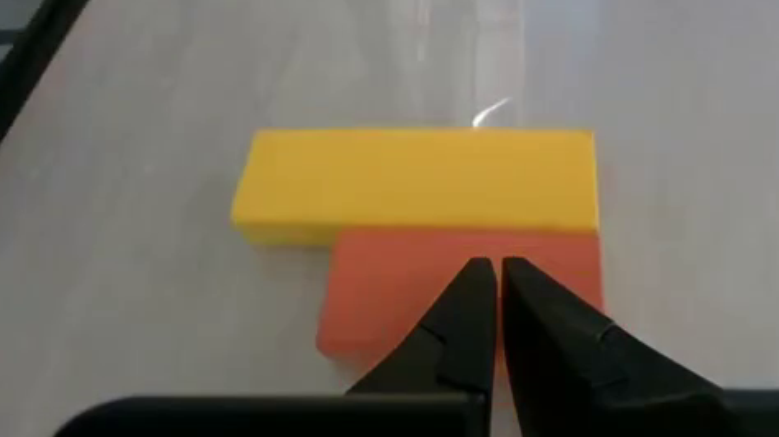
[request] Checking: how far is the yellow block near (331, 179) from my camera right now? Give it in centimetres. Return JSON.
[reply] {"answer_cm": 13.2}
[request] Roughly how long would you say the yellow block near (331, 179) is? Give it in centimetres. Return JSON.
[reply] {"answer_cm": 8.7}
